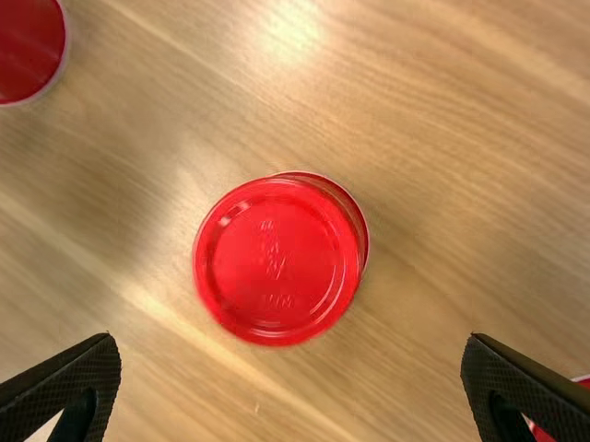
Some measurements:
### Work out how far the spot at (37,248) is from the spot at (456,405).
(A) 0.315 m (B) 0.585 m
A

### Give the 3D distance separating the spot at (35,256) and the spot at (169,260).
(A) 0.059 m (B) 0.102 m (C) 0.310 m (D) 0.178 m
B

### Please tell me the depth of the spot at (169,260) as seen from the camera.
(A) 0.134 m (B) 0.469 m (C) 0.251 m (D) 0.877 m
C

### what is distance of the spot at (35,256) to the camera
(A) 0.143 m (B) 0.472 m (C) 0.260 m
C

### What's the camera depth reading for the spot at (456,405)?
(A) 0.115 m (B) 0.056 m (C) 0.485 m (D) 0.236 m
D

### What's the as-the-crow-flies distance from the spot at (209,375) to the spot at (362,106)?
(A) 0.144 m (B) 0.213 m (C) 0.315 m (D) 0.465 m
B

### Depth of the spot at (366,355) from the viewer?
(A) 0.158 m (B) 0.240 m (C) 0.104 m
B

